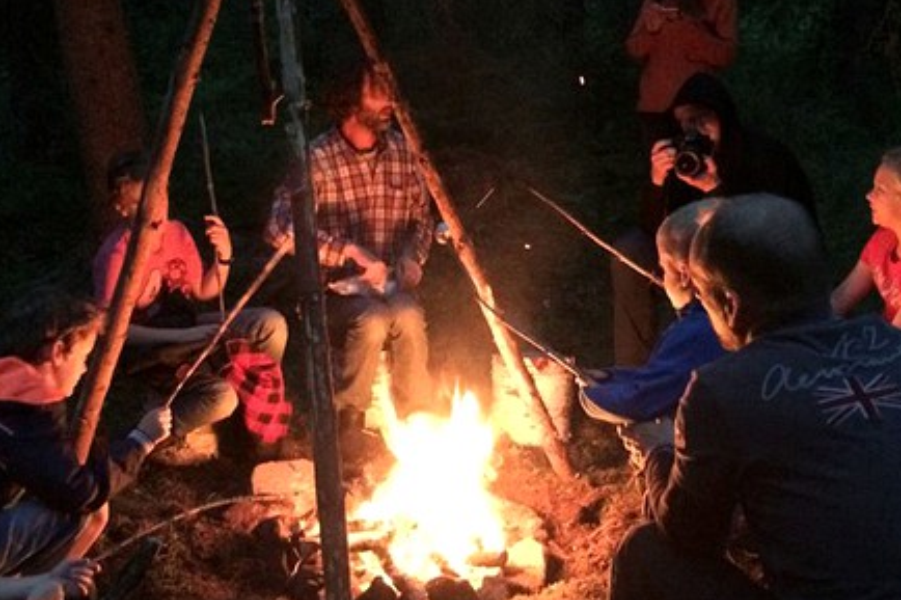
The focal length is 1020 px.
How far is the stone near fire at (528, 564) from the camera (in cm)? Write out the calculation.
Endpoints: (525, 536), (525, 590)
Actual span ~ 23.6 cm
Span in pixels = 590 - 536 = 54 px
Distance from the camera = focal length * actual span / span in pixels = 1020 * 23.6 / 54 = 445.8 cm
